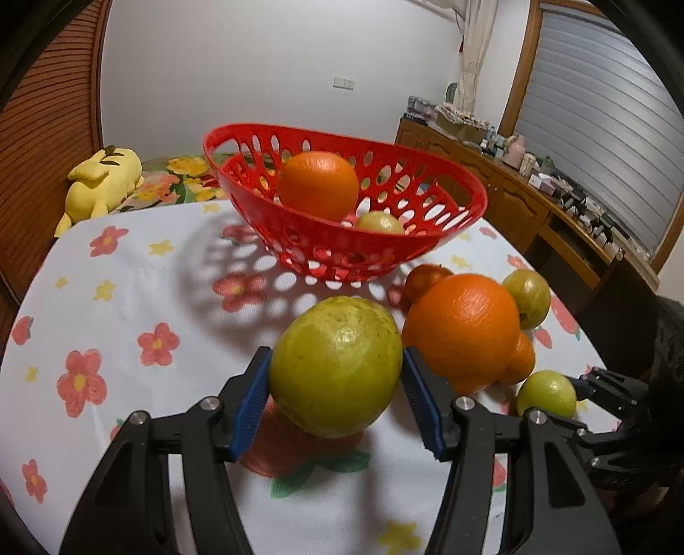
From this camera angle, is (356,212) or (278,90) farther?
(278,90)

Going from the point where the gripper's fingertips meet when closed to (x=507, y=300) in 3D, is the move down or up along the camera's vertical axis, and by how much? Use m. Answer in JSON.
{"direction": "up", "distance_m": 0.024}

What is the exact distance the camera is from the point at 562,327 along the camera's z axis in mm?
250

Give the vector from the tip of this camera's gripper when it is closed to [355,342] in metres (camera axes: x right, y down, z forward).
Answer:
(0.006, -0.013, -0.035)

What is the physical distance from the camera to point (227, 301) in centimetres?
19.0

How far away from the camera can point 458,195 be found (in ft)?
5.178

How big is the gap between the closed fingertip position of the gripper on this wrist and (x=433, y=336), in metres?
0.051

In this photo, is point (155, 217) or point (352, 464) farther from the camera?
point (155, 217)

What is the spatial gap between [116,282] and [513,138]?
1.979 m

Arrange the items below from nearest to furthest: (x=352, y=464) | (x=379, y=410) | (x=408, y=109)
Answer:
(x=379, y=410) → (x=352, y=464) → (x=408, y=109)

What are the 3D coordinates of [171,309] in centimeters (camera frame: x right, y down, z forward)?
(-12.8, 2.0, 17.1)

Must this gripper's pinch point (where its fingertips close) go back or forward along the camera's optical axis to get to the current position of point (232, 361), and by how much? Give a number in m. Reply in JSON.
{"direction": "forward", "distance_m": 0.025}

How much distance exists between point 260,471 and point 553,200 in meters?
1.651

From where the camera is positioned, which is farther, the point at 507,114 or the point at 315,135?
the point at 507,114

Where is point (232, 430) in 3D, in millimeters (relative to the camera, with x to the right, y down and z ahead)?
(-32, 45, 66)

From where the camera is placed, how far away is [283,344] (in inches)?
4.07

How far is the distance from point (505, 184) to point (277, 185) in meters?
1.477

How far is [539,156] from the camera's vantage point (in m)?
1.282

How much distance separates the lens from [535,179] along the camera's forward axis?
3.538ft

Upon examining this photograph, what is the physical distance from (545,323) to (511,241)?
4.136ft

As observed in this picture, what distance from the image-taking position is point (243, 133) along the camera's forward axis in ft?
0.730

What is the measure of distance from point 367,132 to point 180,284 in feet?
7.464

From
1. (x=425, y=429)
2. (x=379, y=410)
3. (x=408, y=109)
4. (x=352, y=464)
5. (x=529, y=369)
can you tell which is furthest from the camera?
(x=408, y=109)

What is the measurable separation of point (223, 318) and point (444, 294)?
0.492ft

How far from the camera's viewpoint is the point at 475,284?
13.9cm

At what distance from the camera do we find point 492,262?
0.319 m

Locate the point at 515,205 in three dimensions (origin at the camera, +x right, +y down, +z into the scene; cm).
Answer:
(98.2, -43.5, 117.3)
